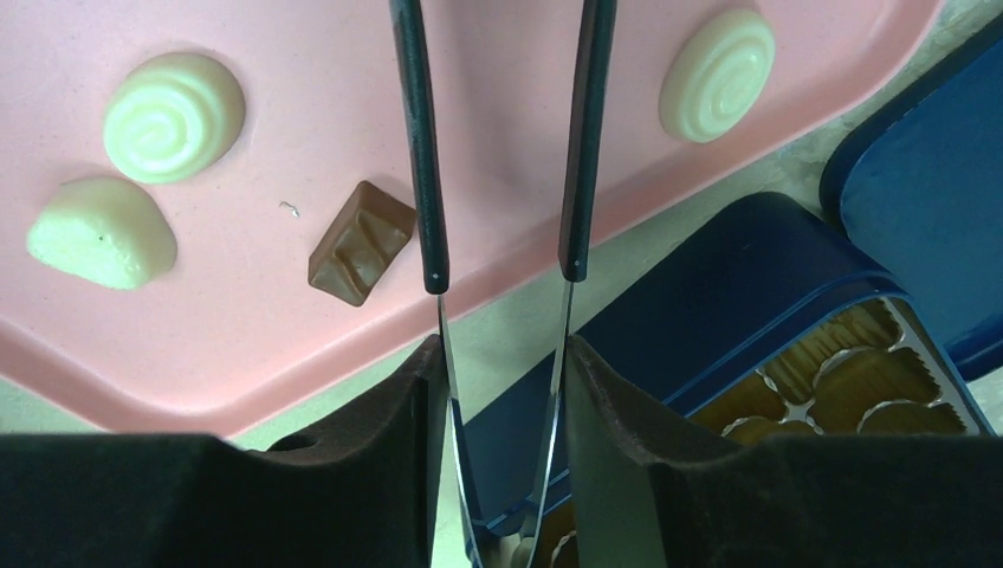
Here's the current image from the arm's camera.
the brown bar at 367,236 grip opening:
2.2 centimetres.
viewer distance to the brown bar at 367,236:
15.2 centimetres.
depth of the pink tray at 193,354:
18.4 centimetres.
object length the brown bar at 367,236:
3.6 centimetres.
